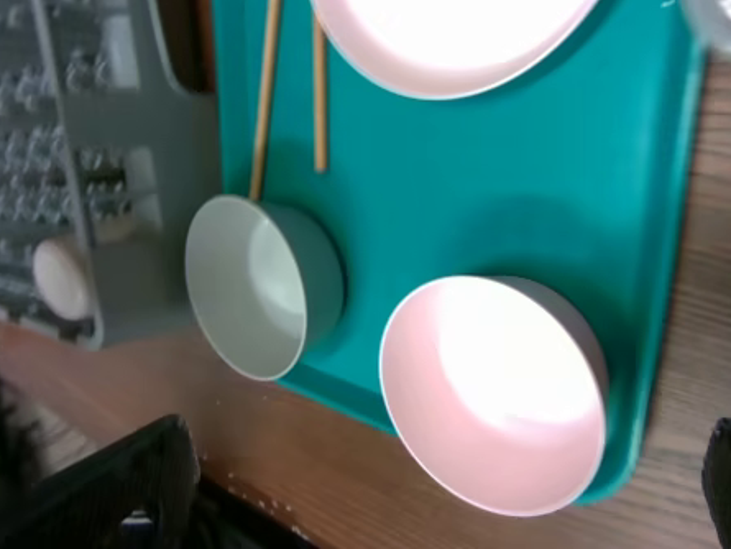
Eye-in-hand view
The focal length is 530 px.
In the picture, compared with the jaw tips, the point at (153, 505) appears lower.
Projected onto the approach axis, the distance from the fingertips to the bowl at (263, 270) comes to 28 cm.
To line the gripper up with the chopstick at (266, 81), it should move 12 cm to the left and 3 cm up.
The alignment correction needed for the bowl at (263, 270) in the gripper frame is 14 cm to the left and 10 cm down.
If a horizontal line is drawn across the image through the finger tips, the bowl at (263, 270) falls above it.
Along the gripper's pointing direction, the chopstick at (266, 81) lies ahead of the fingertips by 29 cm.
